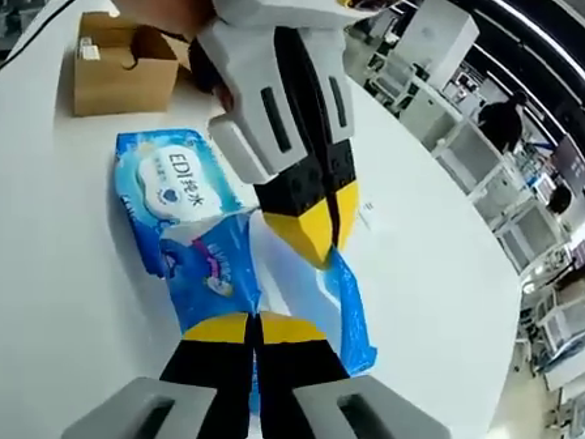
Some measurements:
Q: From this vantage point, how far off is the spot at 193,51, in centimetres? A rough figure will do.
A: About 9 centimetres from the camera.
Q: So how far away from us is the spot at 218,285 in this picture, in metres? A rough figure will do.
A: Looks like 0.13 metres.
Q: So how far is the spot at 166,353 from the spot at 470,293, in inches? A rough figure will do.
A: I'd say 22 inches.
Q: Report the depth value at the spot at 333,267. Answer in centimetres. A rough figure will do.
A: Maybe 14 centimetres.
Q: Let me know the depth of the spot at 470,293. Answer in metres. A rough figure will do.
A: Around 0.48 metres.
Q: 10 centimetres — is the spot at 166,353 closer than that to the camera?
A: no
